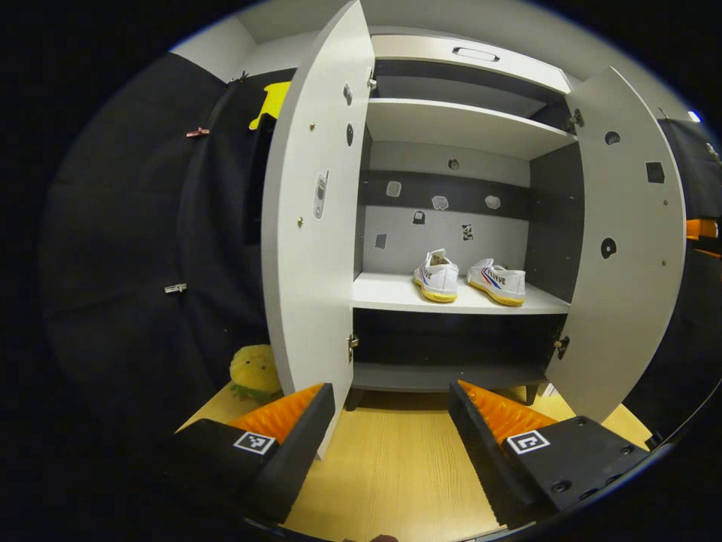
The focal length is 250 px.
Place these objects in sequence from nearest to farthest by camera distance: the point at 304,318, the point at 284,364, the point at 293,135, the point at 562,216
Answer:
the point at 293,135 → the point at 284,364 → the point at 304,318 → the point at 562,216

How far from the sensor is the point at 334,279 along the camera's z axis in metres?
0.314

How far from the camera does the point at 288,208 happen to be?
0.171 meters

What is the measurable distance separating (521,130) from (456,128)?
6.61 inches

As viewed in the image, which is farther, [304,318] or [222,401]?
[222,401]

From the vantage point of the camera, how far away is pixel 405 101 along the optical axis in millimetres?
393

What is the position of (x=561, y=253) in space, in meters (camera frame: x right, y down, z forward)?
(0.464, -0.050, 0.417)

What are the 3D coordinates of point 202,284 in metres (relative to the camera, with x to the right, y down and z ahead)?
(-0.665, 0.062, 0.844)

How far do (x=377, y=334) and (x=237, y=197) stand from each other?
754mm

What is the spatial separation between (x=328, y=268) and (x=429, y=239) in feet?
1.490

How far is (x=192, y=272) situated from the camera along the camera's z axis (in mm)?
817

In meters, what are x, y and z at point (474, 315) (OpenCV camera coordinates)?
(0.336, 0.153, 0.646)

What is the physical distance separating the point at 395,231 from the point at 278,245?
0.545 m

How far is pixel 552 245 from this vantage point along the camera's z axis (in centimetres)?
45.7

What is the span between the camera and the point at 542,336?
0.438 meters

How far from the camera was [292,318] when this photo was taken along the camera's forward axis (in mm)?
193

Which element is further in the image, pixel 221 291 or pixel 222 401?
pixel 221 291

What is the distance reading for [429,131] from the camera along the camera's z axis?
521mm

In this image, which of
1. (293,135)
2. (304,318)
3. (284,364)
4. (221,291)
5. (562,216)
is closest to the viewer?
(293,135)

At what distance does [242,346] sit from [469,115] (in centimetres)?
119.5

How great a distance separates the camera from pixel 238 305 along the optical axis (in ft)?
2.884

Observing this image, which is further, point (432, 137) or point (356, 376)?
point (432, 137)

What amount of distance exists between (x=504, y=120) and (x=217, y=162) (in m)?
1.015
